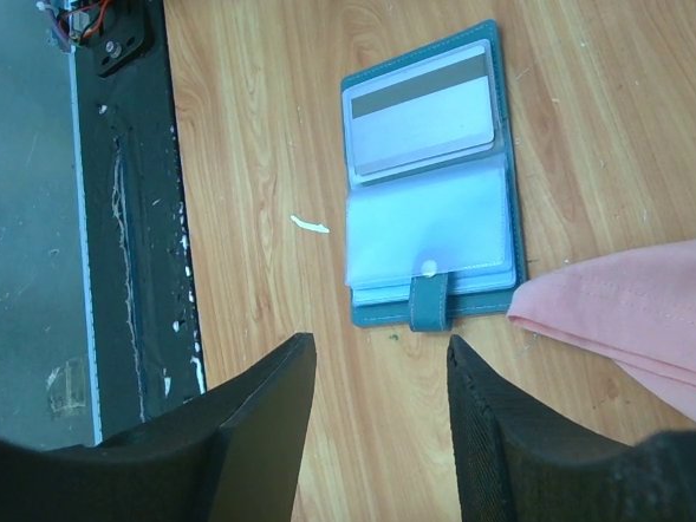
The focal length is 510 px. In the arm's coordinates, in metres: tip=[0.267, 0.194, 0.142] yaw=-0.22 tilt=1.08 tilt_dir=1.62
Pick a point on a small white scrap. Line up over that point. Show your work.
Small white scrap: at (305, 224)
Spot straight below the gripper: (494, 352)
Error right in the picture ≈ -0.124 m
Error up in the picture ≈ 0.082 m
Picture right, in the arm's axes = (cos(yaw), sin(yaw)) = (cos(-0.22), sin(-0.22)) = (0.976, -0.218)
Picture up, in the arm's axes = (-sin(yaw), cos(yaw)) = (0.218, 0.976)
Move = error right × picture right + error up × picture up = -0.124 × (0.976, -0.218) + 0.082 × (0.218, 0.976) = (-0.103, 0.107) m
Target = tip + move = (0.267, 0.194) + (-0.103, 0.107) = (0.164, 0.301) m
Length of the move = √((-0.103)² + 0.107²) = 0.149 m
Lined up to begin with (within 0.02 m)? 0.149 ≥ 0.02, so no
